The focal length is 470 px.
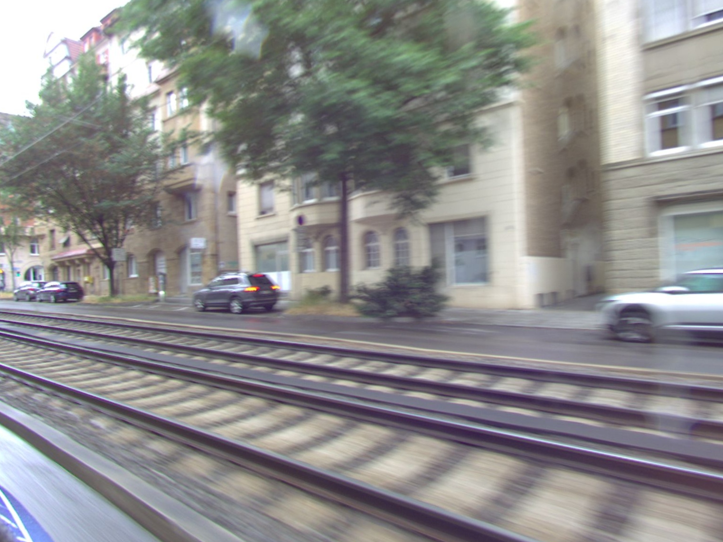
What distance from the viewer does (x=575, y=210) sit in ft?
71.5

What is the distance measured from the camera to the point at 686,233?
13.6 meters

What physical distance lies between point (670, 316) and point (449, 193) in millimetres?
10082

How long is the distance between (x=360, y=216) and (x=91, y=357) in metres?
13.0

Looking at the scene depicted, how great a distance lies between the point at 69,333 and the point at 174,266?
1827cm

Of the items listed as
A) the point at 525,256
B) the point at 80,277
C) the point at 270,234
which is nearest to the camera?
the point at 525,256

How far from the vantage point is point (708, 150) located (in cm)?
1283

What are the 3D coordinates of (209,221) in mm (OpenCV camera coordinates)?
(-9167, -2922, 29175)

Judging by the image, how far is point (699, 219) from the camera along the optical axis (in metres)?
13.5

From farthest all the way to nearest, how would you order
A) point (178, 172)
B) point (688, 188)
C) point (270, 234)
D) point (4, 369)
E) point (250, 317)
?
point (178, 172) > point (270, 234) > point (250, 317) > point (688, 188) > point (4, 369)

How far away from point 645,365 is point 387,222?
12.1 m

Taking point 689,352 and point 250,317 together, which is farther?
point 250,317

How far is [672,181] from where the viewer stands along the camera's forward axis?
13403 mm

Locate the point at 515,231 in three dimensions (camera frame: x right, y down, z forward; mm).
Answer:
(5472, -1349, 16560)

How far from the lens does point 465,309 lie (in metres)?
17.7

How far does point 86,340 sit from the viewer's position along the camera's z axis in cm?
1269

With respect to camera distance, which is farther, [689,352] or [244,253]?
[244,253]

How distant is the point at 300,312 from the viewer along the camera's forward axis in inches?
670

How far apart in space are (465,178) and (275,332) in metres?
9.74

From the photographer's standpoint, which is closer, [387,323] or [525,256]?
[387,323]

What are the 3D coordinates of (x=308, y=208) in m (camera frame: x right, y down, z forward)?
(-2.53, -2.92, 22.86)

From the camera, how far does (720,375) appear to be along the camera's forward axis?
8897 millimetres

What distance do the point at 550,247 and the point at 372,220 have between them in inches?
292
